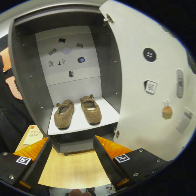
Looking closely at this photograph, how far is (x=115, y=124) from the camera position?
0.429m

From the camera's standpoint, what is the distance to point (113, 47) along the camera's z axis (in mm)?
295

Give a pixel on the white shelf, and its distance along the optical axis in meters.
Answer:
(82,123), 0.370 meters

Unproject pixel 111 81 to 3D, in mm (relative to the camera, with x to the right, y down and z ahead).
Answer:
(69, -91, 418)

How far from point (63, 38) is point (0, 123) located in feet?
3.537

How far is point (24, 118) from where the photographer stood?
67.3cm

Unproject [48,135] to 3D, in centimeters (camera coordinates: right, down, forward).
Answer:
(-19.4, 18.1, 29.4)

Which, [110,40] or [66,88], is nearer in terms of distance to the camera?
[110,40]

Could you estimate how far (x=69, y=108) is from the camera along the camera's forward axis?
0.359 metres

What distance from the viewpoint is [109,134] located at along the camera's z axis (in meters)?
0.505

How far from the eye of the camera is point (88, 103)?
0.442 meters

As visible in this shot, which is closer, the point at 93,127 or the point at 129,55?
the point at 129,55

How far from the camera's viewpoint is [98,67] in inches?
20.28

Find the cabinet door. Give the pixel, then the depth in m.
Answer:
[139,81], 0.233 m

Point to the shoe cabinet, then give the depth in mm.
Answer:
(29,90), 227 mm

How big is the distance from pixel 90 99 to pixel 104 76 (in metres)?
0.166

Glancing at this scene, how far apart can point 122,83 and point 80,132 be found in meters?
0.417

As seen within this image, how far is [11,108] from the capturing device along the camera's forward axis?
57.5 centimetres

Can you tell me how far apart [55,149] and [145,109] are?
445 mm

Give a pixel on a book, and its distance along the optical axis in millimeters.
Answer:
(33, 136), 455 millimeters

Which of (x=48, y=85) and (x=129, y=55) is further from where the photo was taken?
(x=48, y=85)
